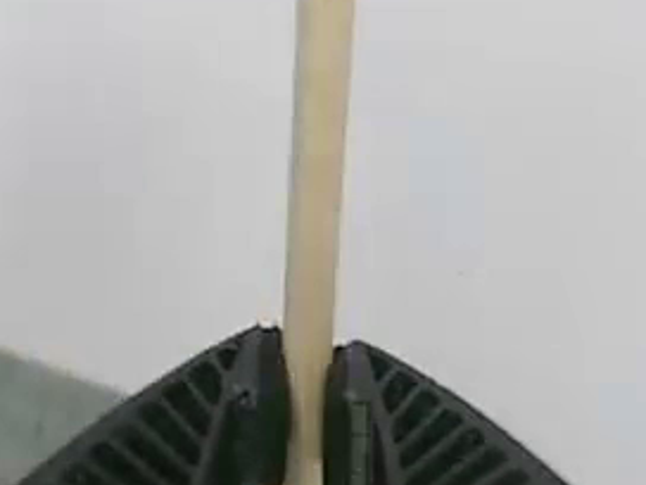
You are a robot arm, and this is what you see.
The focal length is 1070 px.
Prompt: Estimate how far from the lens the spot at pixel column 79, row 108 is. Tell me briefly.
Response: 50.9 centimeters or so.

Prompt: How much extra distance from the camera does the spot at pixel column 229, row 93 have compared with the spot at pixel column 108, row 443? Tell me briefly.
Response: About 39.1 centimeters.

Prompt: Estimate depth: the spot at pixel column 51, row 431. Answer in a sentence.
Response: The camera is 51.3 centimeters from the spot at pixel column 51, row 431.

Prompt: What distance is the spot at pixel column 452, row 174 from the camera at? Tell me briefly.
Response: Depth: 50.1 centimeters.

Prompt: What is the distance between the camera and the spot at pixel column 580, row 79? Tell me briefly.
Response: Roughly 47.3 centimeters from the viewpoint.

Prompt: Depth to the spot at pixel column 590, row 203, please. Tell me briefly.
Response: Close to 49.9 centimeters.

